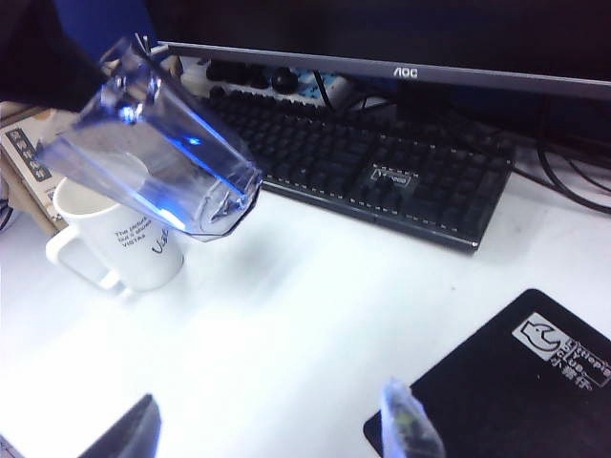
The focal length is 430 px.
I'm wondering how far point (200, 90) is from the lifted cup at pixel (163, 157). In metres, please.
0.518m
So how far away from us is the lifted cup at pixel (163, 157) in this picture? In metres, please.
0.207m
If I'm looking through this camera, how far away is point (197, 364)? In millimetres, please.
395mm
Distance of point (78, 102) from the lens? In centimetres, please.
24.1cm
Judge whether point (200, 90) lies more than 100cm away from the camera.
No
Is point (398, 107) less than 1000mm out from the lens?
Yes
